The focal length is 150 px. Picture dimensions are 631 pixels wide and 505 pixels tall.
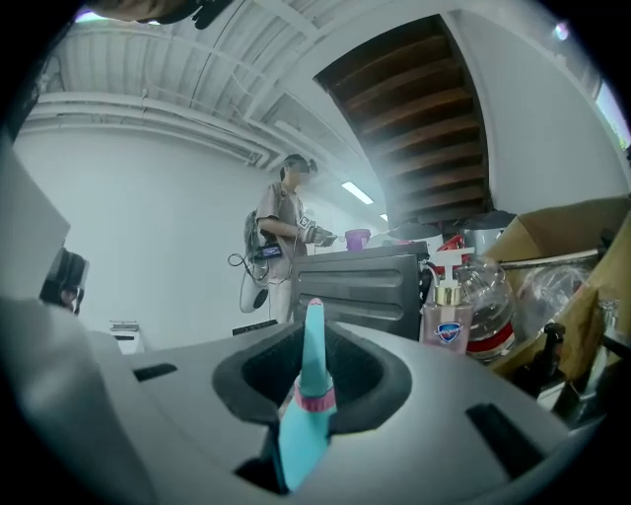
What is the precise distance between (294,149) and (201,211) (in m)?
1.365

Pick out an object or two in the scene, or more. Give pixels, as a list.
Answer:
- bottle [301,435]

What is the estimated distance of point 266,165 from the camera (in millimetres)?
1832

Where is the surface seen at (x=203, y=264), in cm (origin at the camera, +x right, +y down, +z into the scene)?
(-116.1, 14.5, 132.3)

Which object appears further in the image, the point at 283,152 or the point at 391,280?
the point at 283,152

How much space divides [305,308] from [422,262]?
0.442m

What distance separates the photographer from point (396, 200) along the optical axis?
5.663 ft

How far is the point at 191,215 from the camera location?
4.159ft

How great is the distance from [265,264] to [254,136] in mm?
1442

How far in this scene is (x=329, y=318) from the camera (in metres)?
0.485

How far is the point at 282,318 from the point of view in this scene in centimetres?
82.4

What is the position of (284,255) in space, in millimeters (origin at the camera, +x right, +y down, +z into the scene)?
(-175, 29, 813)

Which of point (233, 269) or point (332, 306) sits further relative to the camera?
point (233, 269)

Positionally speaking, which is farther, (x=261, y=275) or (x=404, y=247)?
(x=261, y=275)

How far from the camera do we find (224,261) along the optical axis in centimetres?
147.3

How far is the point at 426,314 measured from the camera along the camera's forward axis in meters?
0.165

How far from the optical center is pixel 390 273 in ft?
1.209

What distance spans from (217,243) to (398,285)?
1.696 m
